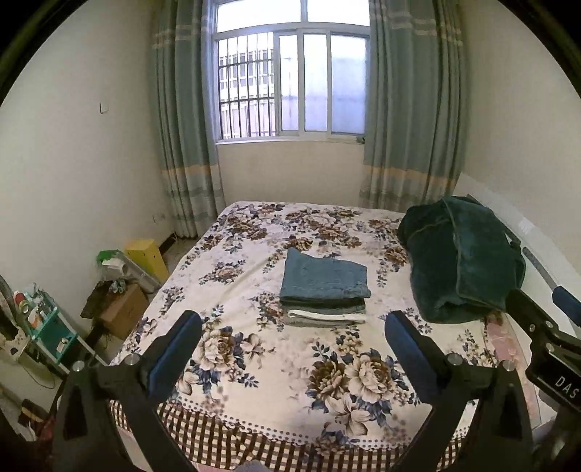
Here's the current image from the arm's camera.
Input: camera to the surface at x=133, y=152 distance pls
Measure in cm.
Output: Around 148.3 cm.
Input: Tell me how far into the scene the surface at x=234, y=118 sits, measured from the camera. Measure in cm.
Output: 186.9 cm from the camera.
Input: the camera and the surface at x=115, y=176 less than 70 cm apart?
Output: no
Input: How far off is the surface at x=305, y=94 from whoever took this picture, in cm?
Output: Somewhere near 159.4 cm.
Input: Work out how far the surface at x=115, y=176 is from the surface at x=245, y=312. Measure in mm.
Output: Roughly 1594 mm.
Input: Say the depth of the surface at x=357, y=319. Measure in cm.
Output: About 77.7 cm from the camera.
